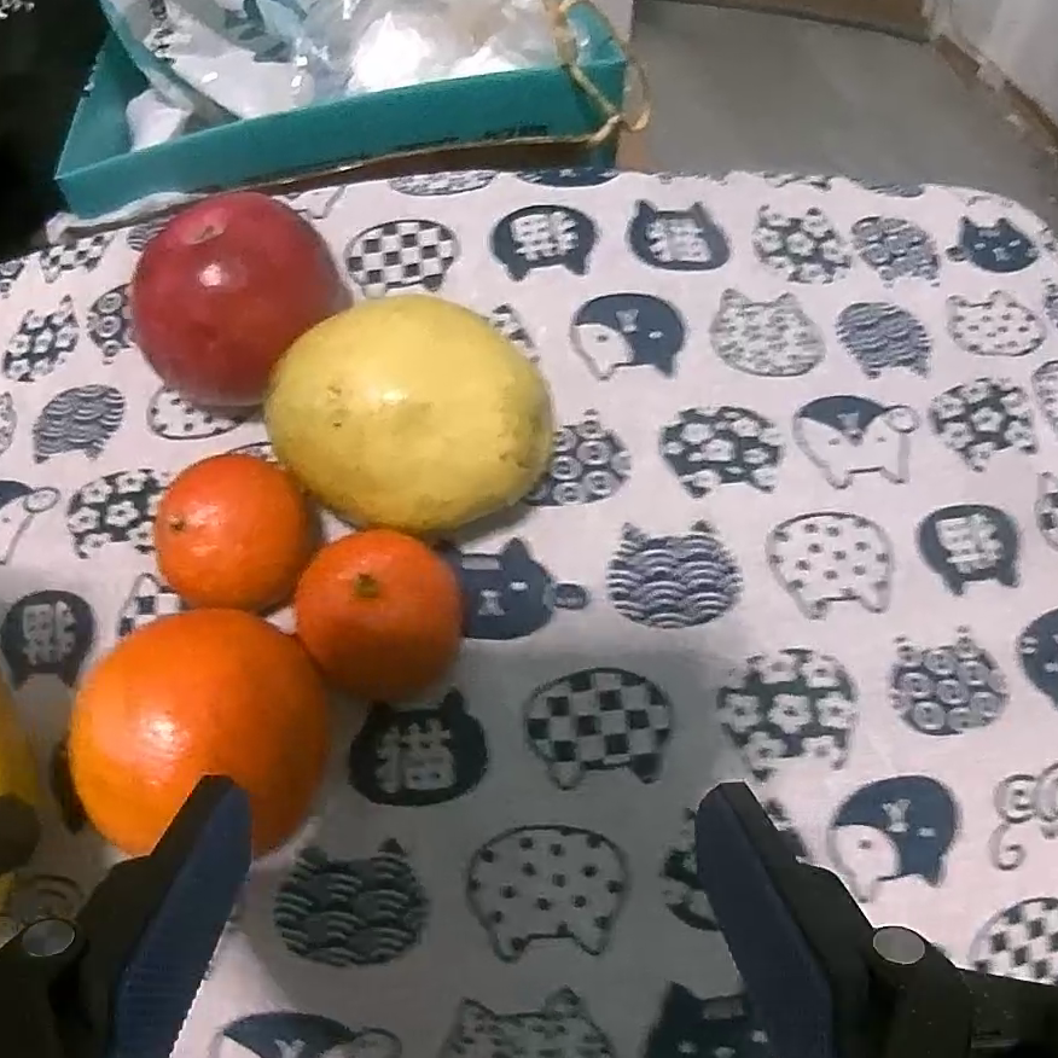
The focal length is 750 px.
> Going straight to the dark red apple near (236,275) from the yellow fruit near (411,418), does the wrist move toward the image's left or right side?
Left
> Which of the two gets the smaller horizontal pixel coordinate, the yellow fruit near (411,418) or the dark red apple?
The dark red apple
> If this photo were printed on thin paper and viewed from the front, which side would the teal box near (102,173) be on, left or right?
Left
